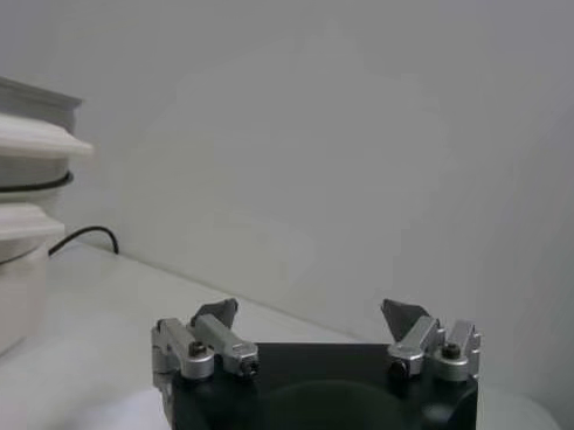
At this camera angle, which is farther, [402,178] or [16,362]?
[402,178]

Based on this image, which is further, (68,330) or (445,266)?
(445,266)

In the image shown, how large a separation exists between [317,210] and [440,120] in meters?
0.192

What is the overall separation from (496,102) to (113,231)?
1.884ft

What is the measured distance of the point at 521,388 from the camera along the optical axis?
1.585 ft

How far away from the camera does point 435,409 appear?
0.413 feet

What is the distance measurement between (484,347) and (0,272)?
529 millimetres

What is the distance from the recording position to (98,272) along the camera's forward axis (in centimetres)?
52.9

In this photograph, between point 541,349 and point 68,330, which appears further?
point 541,349

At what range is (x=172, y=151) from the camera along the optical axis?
0.571 m

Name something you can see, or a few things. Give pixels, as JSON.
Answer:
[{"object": "cable", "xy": [94, 228]}]

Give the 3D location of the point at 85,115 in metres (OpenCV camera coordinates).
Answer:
(-0.318, -0.158, 0.607)

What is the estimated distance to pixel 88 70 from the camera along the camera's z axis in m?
0.599

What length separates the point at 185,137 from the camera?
22.16 inches

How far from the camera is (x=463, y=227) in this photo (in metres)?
0.475

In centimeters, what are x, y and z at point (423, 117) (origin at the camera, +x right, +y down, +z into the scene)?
(17.0, -12.1, 47.1)

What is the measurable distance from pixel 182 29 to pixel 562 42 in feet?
1.583

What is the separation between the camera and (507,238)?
0.463m
